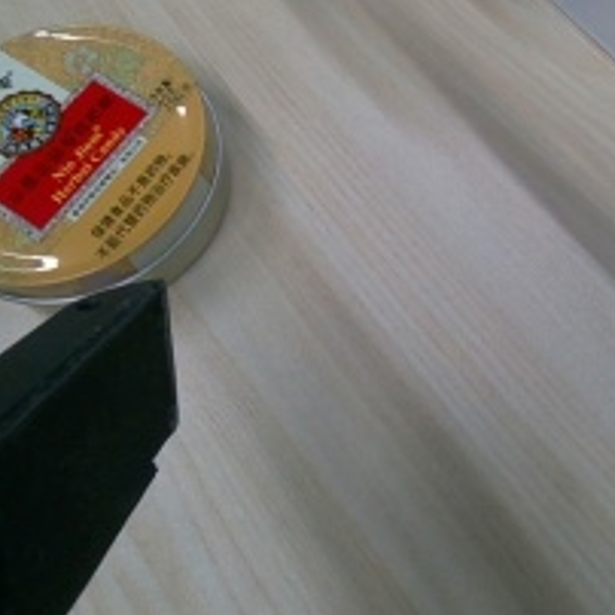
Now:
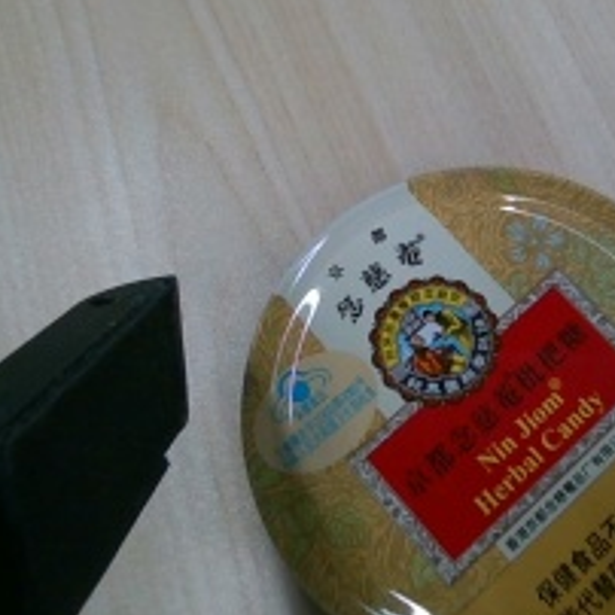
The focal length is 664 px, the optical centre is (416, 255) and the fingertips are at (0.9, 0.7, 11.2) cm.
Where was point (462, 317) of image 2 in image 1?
[39, 108]
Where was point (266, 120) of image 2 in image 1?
out of view
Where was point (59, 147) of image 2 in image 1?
out of view
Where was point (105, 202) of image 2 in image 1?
out of view
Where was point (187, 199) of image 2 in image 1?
out of view
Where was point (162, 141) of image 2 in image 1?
out of view
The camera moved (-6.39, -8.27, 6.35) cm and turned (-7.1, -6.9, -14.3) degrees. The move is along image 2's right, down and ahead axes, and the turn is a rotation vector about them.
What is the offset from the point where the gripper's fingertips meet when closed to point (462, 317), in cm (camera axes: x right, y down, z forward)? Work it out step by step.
In image 1: (39, 108)
Lens distortion: small
With the camera's turn undone = (39, 108) rotated by (7.1, 6.9, 14.3) degrees = (181, -49)
Parallax in y = -49 - 317 = -366 px
Pixels from centre = -49 - 255 = -304 px
Depth = (focal length * move down - pixels from centre * move ahead) / parallax = (664 * (-8.27) - (-304) * 6.35) / (-366) = (-5491.28 - (-1930.4)) / (-366) = -3560.88 / (-366) = 9.7 cm
Right of the camera = (x - centre x) * depth / focal length = (462 - 416) * 9.7 / 664 = 0.7 cm
Down from the camera = (y - centre y) * depth / focal length = (317 - 255) * 9.7 / 664 = 0.9 cm
Offset = (right, down, depth) - fingertips = (0.7, 0.9, 9.7) - (0.9, 0.7, 11.2) = (-0.2, 0.2, -1.5) cm
Would closing now pinch that exact spot? yes
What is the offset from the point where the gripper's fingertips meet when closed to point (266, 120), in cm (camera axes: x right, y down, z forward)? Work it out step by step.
In image 1: out of view, so can't triangulate
Depth ~ 13.0 cm
Right of the camera = (x - centre x) * depth / focal length = (266 - 416) * 13.0 / 664 = -2.9 cm
Down from the camera = (y - centre y) * depth / focal length = (120 - 255) * 13.0 / 664 = -2.6 cm
Offset = (right, down, depth) - fingertips = (-2.9, -2.6, 13.0) - (0.9, 0.7, 11.2) = (-3.8, -3.3, 1.8) cm
Would closing now pinch that exact spot? no
